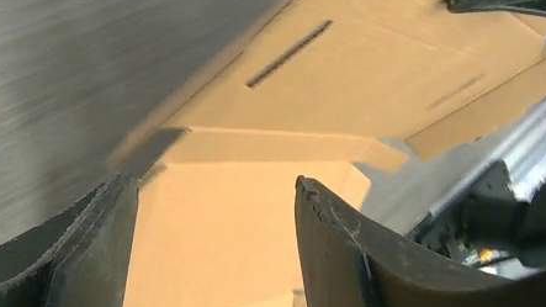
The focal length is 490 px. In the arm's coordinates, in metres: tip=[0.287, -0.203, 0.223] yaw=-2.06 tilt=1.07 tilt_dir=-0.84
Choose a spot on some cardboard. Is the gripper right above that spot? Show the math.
Cardboard: at (360, 62)
Going straight down, the gripper lands at: (50, 176)
Offset right in the image ≈ 0.100 m
Offset up in the image ≈ 0.057 m
Image right, in the arm's axes = (cos(yaw), sin(yaw)) = (cos(-2.06), sin(-2.06)) = (-0.470, -0.883)
Image up, in the arm's axes = (-sin(yaw), cos(yaw)) = (0.883, -0.470)
Move = offset right × image right + offset up × image up = 0.100 × (-0.470, -0.883) + 0.057 × (0.883, -0.470) = (0.003, -0.115) m
New position = tip + move = (0.287, -0.203) + (0.003, -0.115) = (0.290, -0.318) m
Distance to move = √(0.003² + (-0.115)²) = 0.115 m
Lined up (within 0.02 m)? 0.115 ≥ 0.02, so no
